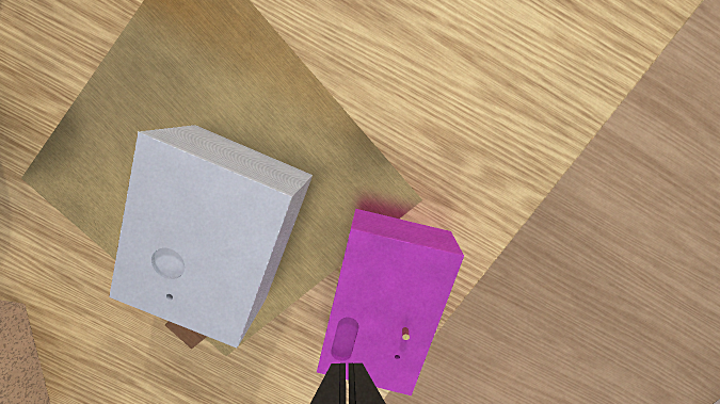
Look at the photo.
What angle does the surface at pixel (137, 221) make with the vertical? 90 deg
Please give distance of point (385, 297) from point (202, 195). 15.6cm
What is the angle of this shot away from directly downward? 16 deg
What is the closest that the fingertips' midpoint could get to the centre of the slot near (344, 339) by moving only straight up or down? 11.6cm
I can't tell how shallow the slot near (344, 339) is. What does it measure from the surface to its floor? 0.5cm
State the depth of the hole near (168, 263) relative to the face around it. 0.4cm
